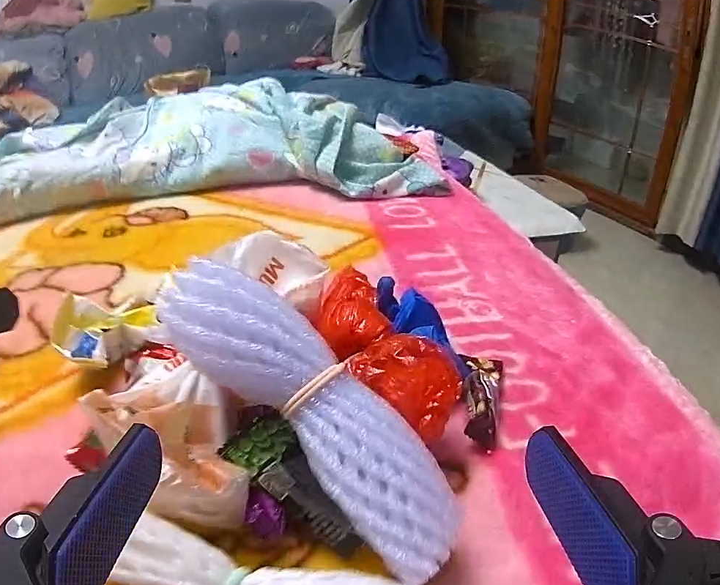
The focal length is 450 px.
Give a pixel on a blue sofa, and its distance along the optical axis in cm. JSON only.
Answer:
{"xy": [173, 39], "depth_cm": 215.3}

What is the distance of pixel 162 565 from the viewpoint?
0.455 ft

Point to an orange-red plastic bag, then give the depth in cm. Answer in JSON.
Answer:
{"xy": [392, 354], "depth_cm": 20.7}

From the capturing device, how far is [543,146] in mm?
2340

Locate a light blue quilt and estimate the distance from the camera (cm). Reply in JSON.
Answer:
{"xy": [158, 156], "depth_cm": 50.5}

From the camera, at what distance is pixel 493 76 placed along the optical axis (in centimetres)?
244.5

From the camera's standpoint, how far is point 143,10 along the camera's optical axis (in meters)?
2.117

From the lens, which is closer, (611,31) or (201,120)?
(201,120)

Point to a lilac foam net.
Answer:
(341,419)

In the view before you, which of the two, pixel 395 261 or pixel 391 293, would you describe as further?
pixel 395 261

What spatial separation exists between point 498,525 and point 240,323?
15.6 cm

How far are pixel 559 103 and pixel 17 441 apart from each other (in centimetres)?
272.9

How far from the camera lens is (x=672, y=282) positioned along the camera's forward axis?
5.094ft

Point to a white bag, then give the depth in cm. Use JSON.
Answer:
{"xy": [180, 412], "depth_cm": 17.5}

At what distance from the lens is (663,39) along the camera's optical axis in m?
1.618

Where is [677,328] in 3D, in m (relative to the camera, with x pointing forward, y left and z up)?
(1.295, -1.121, -0.116)

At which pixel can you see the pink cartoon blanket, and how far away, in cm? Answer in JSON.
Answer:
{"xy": [583, 339], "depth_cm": 32.0}

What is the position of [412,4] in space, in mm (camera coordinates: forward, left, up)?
(2274, -327, 1717)

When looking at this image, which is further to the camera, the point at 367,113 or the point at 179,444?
the point at 367,113

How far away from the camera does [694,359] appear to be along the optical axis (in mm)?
1157

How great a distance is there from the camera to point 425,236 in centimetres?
45.0

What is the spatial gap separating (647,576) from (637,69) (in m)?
2.555

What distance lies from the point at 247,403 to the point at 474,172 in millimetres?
1001
